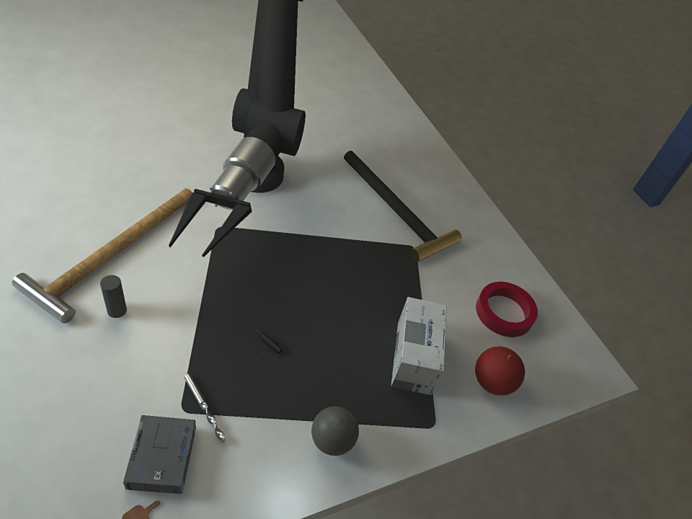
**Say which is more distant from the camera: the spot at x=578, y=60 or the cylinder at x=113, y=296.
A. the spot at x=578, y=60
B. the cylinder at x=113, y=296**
A. the spot at x=578, y=60

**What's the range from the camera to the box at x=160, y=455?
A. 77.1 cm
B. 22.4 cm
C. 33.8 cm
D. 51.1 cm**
A. 77.1 cm

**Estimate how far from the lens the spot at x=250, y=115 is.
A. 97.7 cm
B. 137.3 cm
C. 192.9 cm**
A. 97.7 cm

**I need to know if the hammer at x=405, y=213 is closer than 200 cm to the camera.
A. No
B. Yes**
B. Yes

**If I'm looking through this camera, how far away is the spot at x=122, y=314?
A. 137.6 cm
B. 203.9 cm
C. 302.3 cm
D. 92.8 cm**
D. 92.8 cm

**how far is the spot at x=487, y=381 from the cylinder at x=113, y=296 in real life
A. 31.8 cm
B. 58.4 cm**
B. 58.4 cm

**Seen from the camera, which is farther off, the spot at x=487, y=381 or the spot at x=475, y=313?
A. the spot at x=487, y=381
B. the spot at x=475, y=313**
B. the spot at x=475, y=313

